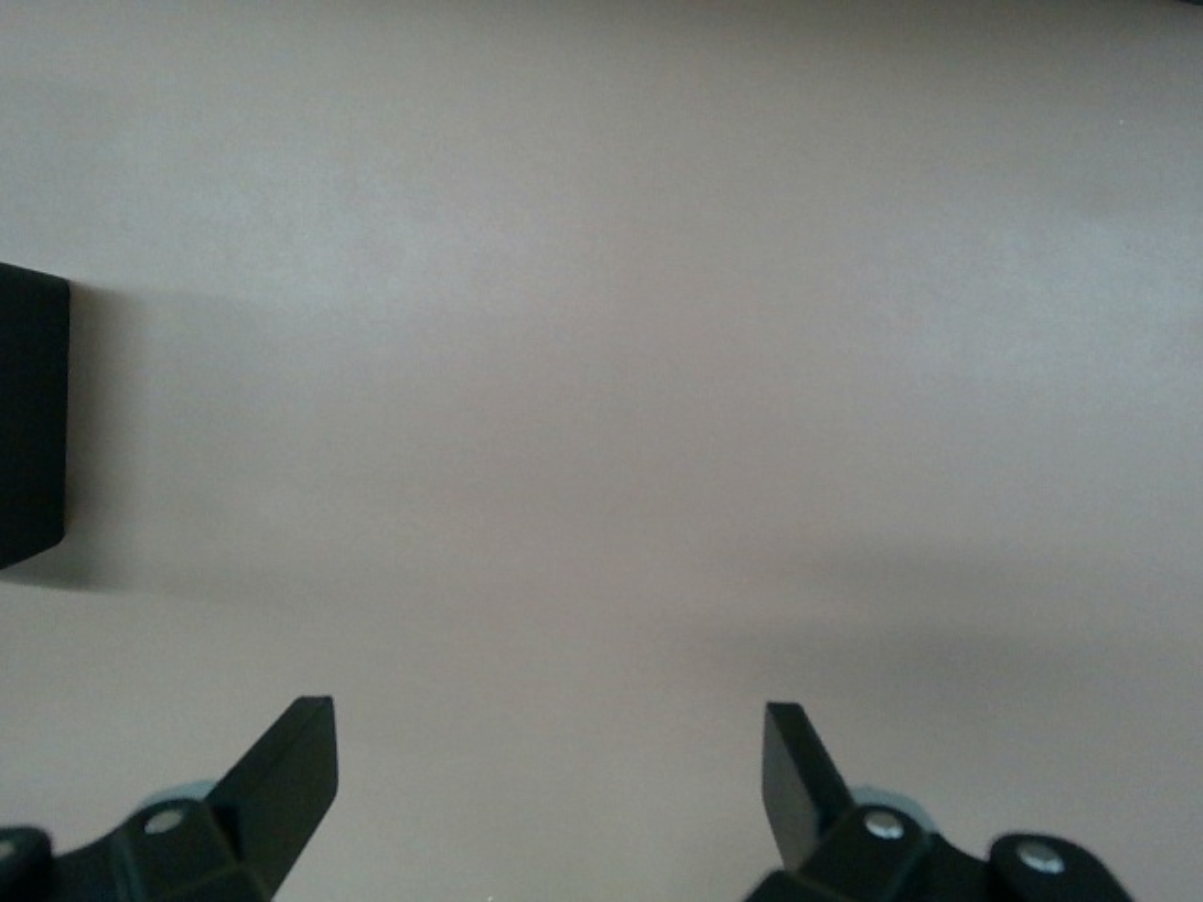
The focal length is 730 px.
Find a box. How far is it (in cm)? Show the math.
Location: (29, 414)
Edges: (35, 273), (35, 555)
Span in pixels = 555 − 273 = 282 px
Physical span ≈ 21.4 cm
Depth = focal length × physical span / span in pixels = 730 × 21.4 / 282 = 55.4 cm
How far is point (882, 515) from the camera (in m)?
0.58
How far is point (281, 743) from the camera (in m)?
0.13
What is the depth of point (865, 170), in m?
0.55
